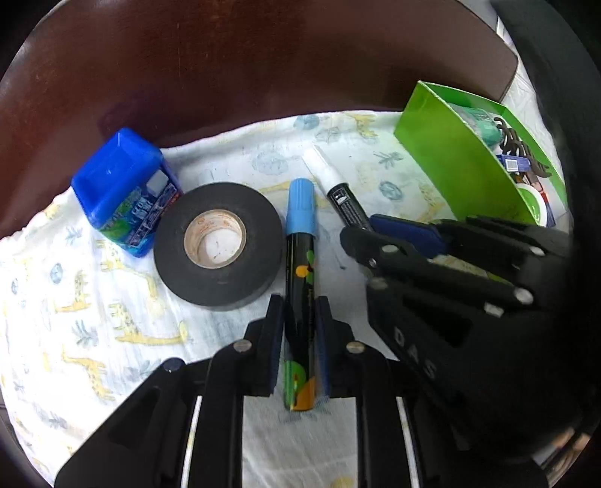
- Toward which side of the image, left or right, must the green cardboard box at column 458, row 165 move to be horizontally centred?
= left
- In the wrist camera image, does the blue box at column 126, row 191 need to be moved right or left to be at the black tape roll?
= right
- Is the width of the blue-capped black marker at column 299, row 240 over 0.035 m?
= no
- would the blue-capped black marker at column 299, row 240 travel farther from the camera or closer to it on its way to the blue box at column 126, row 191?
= closer
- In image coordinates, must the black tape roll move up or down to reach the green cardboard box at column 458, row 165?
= up
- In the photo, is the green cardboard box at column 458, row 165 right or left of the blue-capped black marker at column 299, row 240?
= right
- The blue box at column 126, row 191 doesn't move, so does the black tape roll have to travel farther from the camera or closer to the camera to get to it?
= closer
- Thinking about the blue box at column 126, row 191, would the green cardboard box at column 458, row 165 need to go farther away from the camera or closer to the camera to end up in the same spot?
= closer
